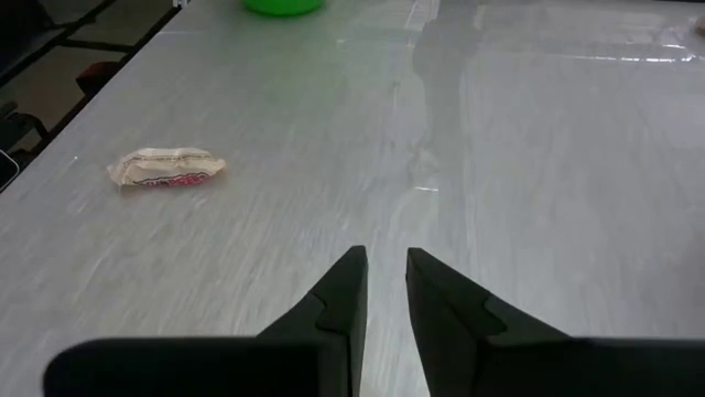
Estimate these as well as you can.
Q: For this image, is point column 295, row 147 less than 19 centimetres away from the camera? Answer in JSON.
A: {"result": false}
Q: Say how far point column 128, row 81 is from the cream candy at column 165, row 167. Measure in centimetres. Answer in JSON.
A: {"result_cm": 15.5}
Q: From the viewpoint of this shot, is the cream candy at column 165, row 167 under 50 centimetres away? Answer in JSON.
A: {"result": true}
